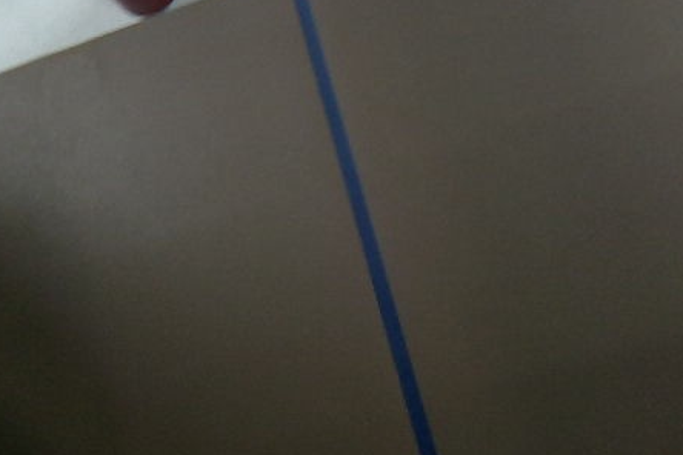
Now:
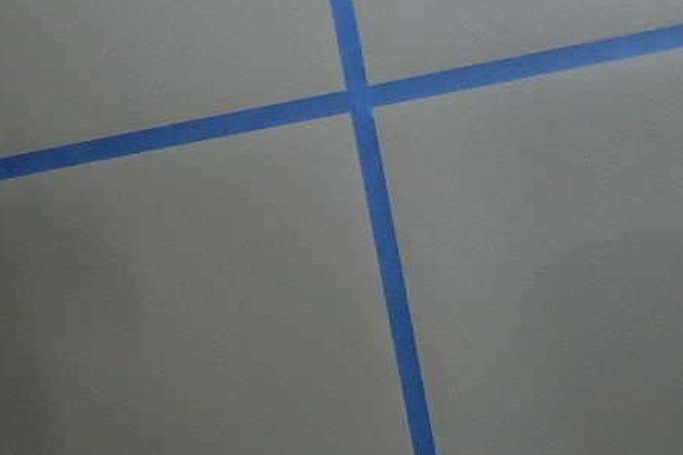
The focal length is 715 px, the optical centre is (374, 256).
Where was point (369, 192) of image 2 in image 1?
out of view
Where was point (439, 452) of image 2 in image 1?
out of view
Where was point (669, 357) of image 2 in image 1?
out of view
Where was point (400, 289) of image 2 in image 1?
out of view
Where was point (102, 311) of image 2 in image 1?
out of view
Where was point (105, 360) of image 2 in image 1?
out of view
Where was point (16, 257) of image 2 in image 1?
out of view
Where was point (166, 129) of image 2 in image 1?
out of view
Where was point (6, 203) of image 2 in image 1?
out of view
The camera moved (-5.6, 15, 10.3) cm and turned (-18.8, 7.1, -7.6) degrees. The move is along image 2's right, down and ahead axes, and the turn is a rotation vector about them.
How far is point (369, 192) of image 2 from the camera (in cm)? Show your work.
Same point in image 1: out of view, so can't triangulate
Estimated depth ≈ 32.3 cm
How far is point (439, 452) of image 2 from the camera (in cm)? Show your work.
Same point in image 1: out of view, so can't triangulate
Estimated depth ≈ 32.7 cm
